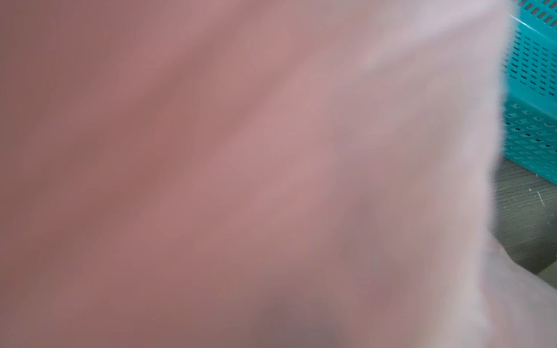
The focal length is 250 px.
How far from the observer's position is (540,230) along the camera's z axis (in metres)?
0.24

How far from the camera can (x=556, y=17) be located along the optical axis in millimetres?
276

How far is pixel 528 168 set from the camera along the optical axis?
9.49 inches

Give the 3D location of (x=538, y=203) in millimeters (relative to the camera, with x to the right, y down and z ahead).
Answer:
(285, 31, 245)

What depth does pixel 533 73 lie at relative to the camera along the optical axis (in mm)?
281

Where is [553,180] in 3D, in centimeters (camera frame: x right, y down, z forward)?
(29.8, 0.7, 23.8)

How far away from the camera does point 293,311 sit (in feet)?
0.26

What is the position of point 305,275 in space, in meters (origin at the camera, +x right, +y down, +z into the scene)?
(0.011, 0.035, 0.094)

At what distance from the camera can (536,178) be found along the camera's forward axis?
0.820 feet

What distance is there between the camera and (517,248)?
0.760ft

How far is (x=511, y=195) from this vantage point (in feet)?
0.79

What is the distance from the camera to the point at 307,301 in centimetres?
9.3
